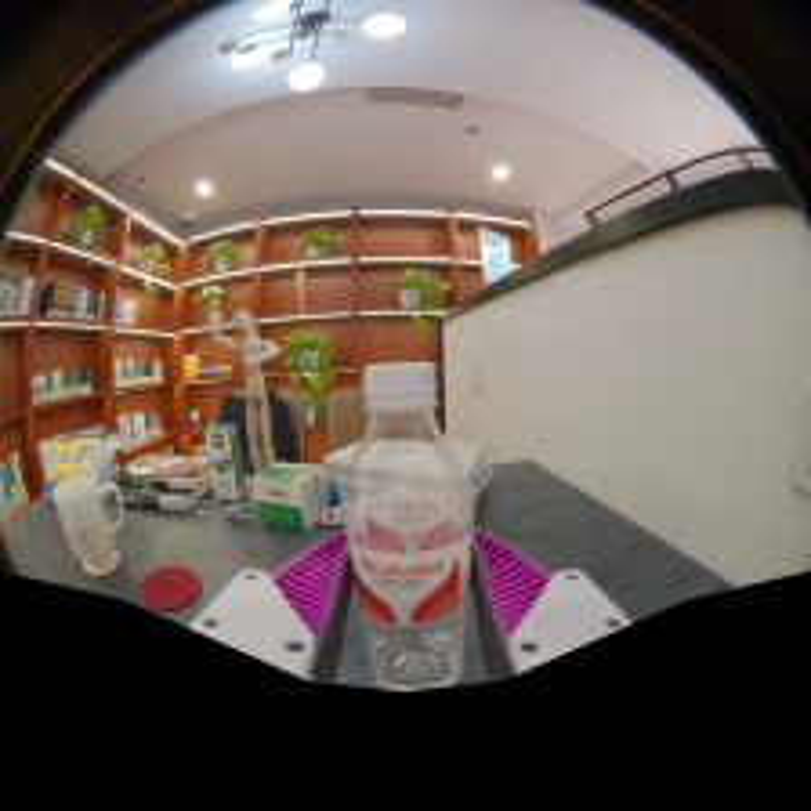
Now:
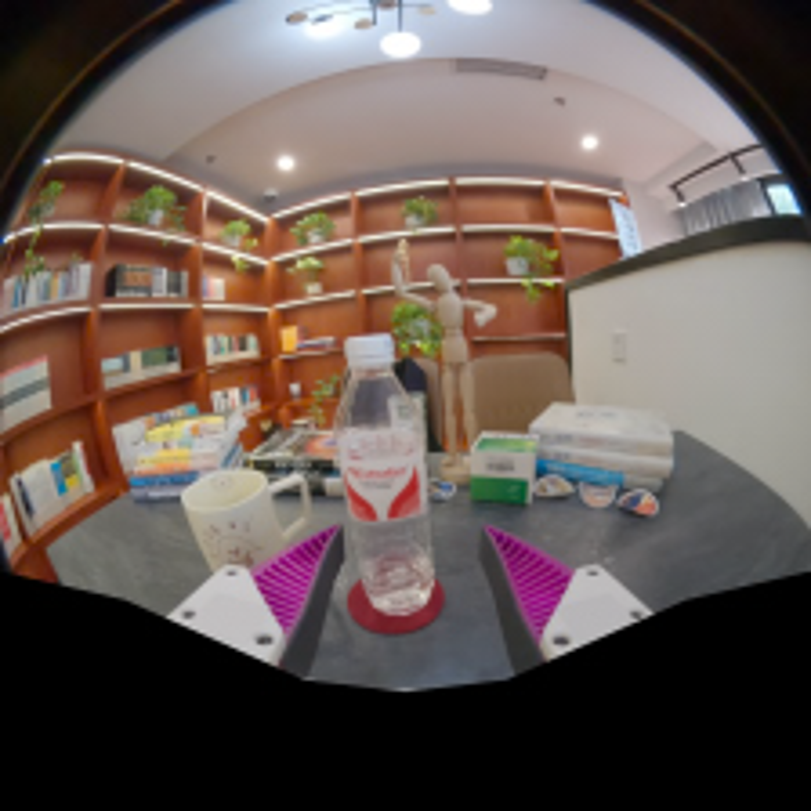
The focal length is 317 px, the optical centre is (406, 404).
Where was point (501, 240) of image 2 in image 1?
[396, 272]
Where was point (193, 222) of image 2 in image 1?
[115, 244]
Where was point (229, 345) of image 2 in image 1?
[136, 370]
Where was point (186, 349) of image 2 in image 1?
[98, 371]
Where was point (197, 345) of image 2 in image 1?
[107, 368]
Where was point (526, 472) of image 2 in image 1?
[298, 500]
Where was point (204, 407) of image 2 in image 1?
[111, 429]
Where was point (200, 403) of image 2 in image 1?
[108, 426]
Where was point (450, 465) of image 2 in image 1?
hidden
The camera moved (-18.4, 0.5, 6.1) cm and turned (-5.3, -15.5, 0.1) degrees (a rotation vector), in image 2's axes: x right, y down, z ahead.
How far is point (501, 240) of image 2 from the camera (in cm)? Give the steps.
Match in image 1: (396, 272)
Lens distortion: too large to triangulate
Depth ≈ 215.5 cm
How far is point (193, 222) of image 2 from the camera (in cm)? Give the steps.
Match in image 1: (115, 244)
Lens distortion: too large to triangulate
Depth ≈ 143.1 cm
